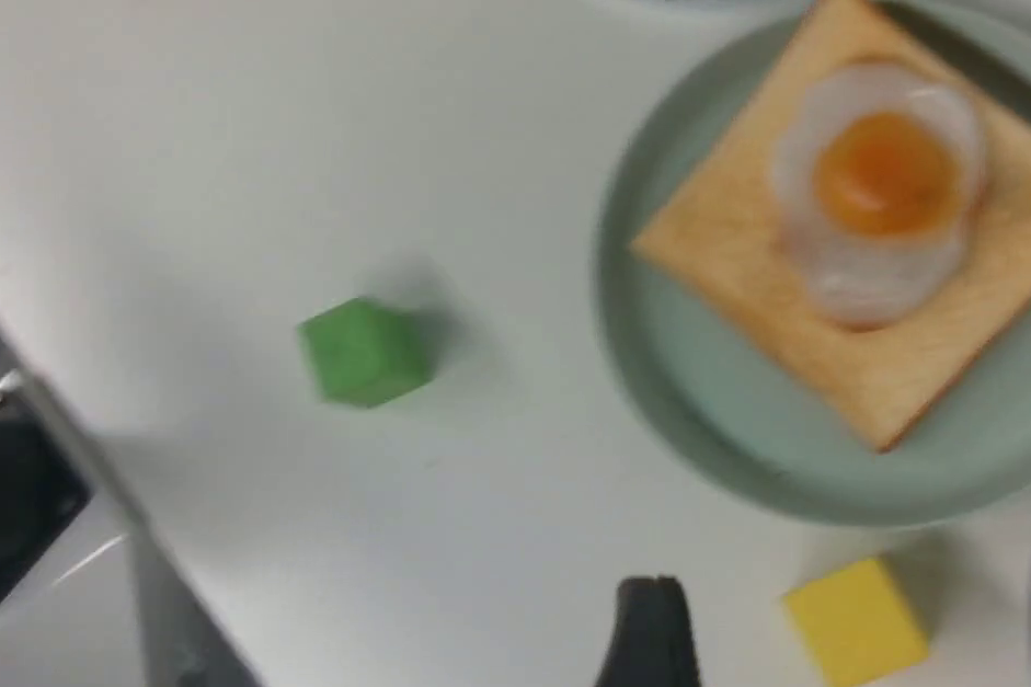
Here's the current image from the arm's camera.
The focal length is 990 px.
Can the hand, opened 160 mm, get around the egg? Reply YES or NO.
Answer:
YES
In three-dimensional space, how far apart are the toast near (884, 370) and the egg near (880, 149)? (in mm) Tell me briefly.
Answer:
The distance of the toast near (884, 370) from the egg near (880, 149) is about 72 mm.
